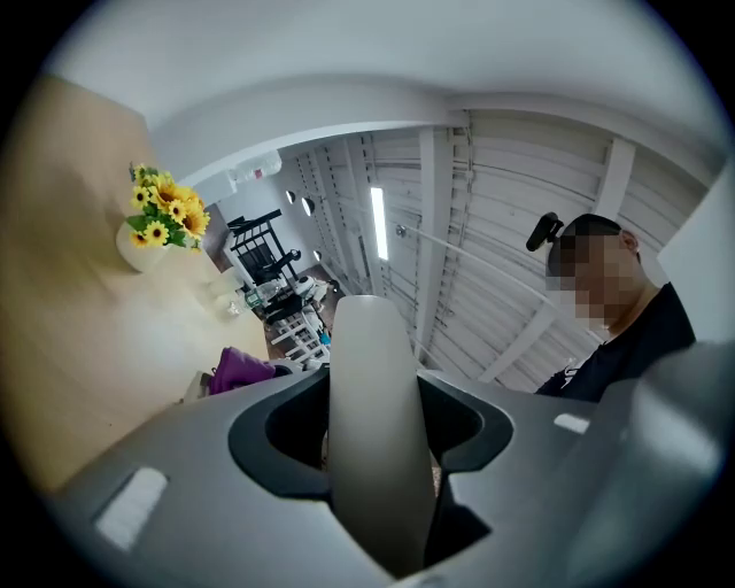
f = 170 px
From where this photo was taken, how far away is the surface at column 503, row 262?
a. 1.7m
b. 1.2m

a

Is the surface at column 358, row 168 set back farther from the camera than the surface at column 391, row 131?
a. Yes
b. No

a

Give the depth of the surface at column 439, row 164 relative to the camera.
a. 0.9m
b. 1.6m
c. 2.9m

b

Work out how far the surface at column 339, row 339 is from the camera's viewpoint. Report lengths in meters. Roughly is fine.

0.1m.

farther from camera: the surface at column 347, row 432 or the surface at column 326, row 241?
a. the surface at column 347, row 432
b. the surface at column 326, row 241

b

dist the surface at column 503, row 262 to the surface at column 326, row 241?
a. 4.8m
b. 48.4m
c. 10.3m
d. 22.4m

a

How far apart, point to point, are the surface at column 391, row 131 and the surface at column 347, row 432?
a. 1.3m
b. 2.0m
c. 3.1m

c

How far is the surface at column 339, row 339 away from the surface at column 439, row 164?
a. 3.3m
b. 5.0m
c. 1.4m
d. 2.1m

d

